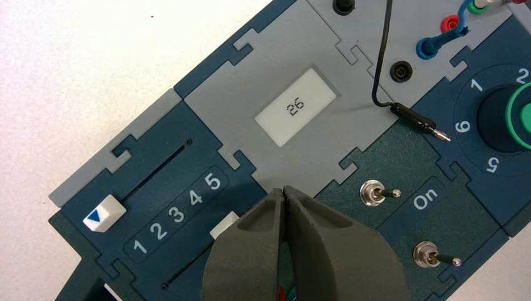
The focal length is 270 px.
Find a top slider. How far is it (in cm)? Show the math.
Location: (104, 212)
Endpoints: (95, 206), (113, 224)
Span in the image = sqrt((113 - 95)**2 + (224 - 206)**2) = 25 px
True span ~ 1.4 cm
Distance = focal length * true span / span in the image = 270 * 1.4 / 25 = 15.1 cm
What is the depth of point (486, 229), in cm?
17.6
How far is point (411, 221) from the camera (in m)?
0.17
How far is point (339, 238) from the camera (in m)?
0.08
